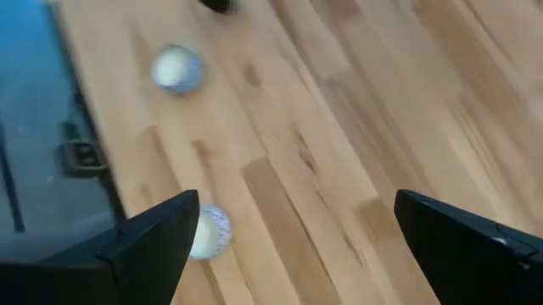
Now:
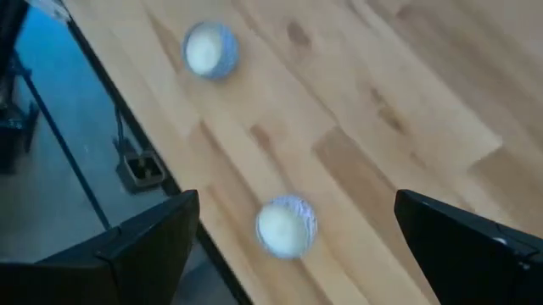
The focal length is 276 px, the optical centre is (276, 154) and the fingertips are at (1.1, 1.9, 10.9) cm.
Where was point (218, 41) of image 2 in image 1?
[185, 65]
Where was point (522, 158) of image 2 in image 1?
[390, 208]
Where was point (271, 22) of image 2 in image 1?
[234, 61]
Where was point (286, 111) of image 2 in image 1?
[228, 134]
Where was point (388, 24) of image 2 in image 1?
[319, 88]
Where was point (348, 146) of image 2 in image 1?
[270, 174]
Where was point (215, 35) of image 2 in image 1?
[184, 59]
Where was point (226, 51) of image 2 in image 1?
[190, 74]
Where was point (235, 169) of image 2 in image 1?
[171, 172]
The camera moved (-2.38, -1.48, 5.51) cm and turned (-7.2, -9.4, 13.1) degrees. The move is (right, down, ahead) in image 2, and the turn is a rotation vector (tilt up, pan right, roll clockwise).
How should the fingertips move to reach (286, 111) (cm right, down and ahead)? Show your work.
Same point in image 1: (228, 134)
Lens distortion: small
Corrected for the turn = (228, 134) rotated by (7.2, 9.4, -13.1) degrees = (266, 106)
Parallax in x = 266 − 286 = -20 px
Pixels from centre = 266 − 276 = -10 px
Depth = (focal length × move right − pixels from centre × move ahead) ÷ parallax = (276 × (-2.38) − (-10) × 5.51) ÷ (-20) = (-656.88 − (-55.1)) ÷ (-20) = -601.78 ÷ (-20) = 30.1 cm
Right of the camera = (x − centre x) × depth ÷ focal length = (286 − 276) × 30.1 ÷ 276 = 1.1 cm
Down from the camera = (y − centre y) × depth ÷ focal length = (111 − 154) × 30.1 ÷ 276 = -4.7 cm
Offset = (right, down, depth) − fingertips = (1.1, -4.7, 30.1) − (1.1, 1.9, 10.9) = (0.0, -6.6, 19.2) cm
Would closing now pinch that exact spot? no
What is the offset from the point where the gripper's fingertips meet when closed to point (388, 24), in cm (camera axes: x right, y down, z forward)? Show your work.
Same point in image 1: (319, 88)
Lens distortion: small
Corrected for the turn = (319, 88) rotated by (7.2, 9.4, -13.1) degrees = (348, 33)
Parallax in x = 348 − 388 = -40 px
Pixels from centre = 348 − 276 = 72 px
Depth = (focal length × move right − pixels from centre × move ahead) ÷ parallax = (276 × (-2.38) − 72 × 5.51) ÷ (-40) = (-656.88 − 396.72) ÷ (-40) = -1053.6 ÷ (-40) = 26.3 cm
Right of the camera ≈ 10.7 cm
Down from the camera ≈ -12.5 cm
Offset = (right, down, depth) − fingertips = (10.7, -12.5, 26.3) − (1.1, 1.9, 10.9) = (9.6, -14.4, 15.4) cm
Would closing now pinch that exact spot? no
